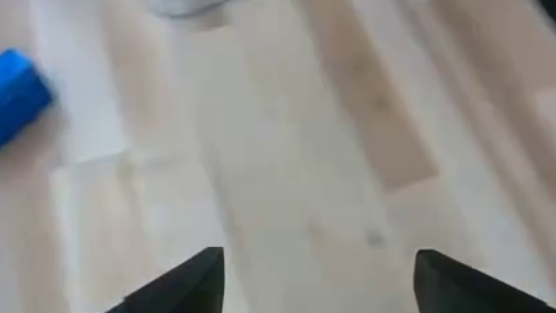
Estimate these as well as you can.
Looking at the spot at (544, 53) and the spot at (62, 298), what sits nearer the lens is the spot at (62, 298).
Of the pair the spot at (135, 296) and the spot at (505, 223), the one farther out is the spot at (505, 223).
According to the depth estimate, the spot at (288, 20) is thirty-two centimetres from the camera.
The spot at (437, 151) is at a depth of twenty-eight centimetres.
